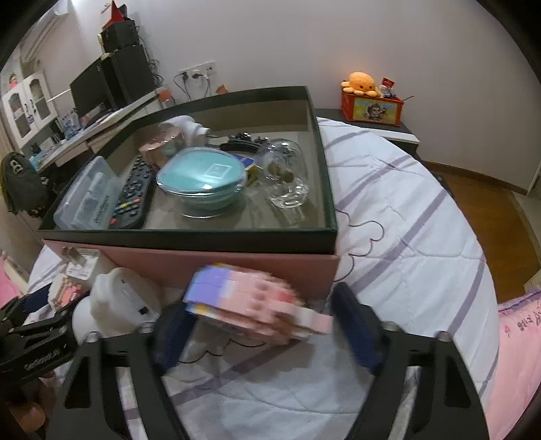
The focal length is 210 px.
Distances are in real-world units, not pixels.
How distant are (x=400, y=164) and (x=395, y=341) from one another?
0.184 m

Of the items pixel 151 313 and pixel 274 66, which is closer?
pixel 151 313

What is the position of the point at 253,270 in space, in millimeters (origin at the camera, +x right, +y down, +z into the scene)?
(-6, 16, 89)

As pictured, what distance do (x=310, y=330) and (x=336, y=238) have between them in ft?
0.124

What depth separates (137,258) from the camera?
0.321 feet

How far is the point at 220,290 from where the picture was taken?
2.90 inches

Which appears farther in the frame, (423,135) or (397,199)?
(423,135)

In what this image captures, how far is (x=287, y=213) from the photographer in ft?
0.483

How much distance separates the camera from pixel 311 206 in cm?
14.5

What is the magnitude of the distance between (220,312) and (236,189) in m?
0.093

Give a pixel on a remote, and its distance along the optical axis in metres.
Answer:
[132, 196], 0.178 metres

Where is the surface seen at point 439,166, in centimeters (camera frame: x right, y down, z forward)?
(136.2, -51.7, 116.5)

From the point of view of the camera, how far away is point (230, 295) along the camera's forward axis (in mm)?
72

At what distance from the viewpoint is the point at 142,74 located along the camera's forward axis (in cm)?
81.4

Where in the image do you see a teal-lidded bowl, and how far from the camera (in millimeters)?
(203, 179), 139 millimeters

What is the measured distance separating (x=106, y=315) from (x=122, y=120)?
1.123 metres

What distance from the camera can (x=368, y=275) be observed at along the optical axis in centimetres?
11.5

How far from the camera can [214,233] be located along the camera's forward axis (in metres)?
0.078

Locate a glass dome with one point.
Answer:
(287, 176)

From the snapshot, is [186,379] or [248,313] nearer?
[248,313]
